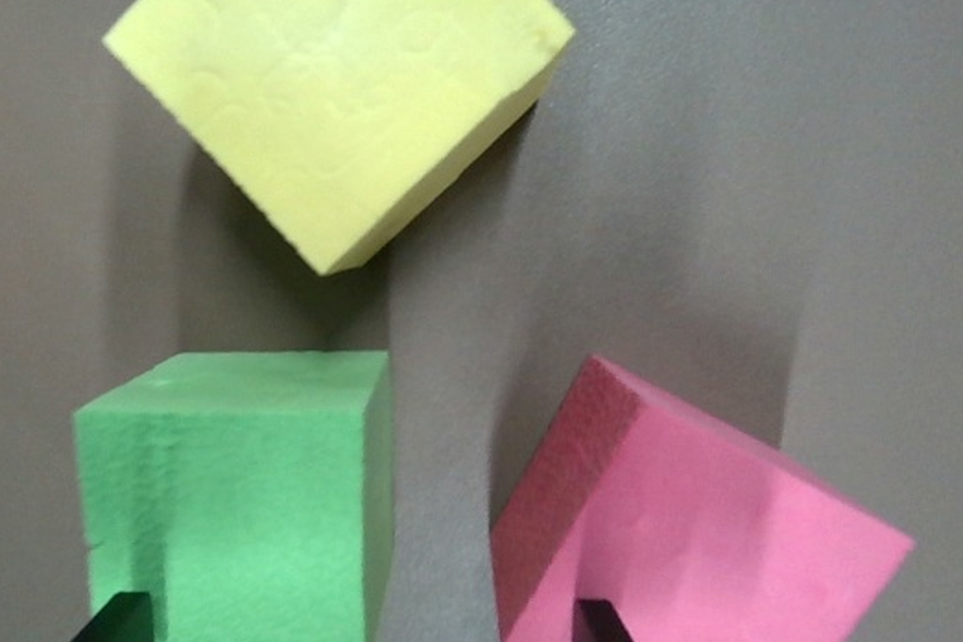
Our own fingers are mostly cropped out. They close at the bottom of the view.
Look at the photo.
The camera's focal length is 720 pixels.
left/right + up/down from the gripper axis to the pink block at column 700, row 561
Report lengths in centimeters. Answer in a sentence.
Answer: Shift it 6.6cm to the right and 2.7cm up.
What is the depth value of the pink block at column 700, row 561 (centimeters)? Tell me briefly.
Answer: Maybe 13.8cm.
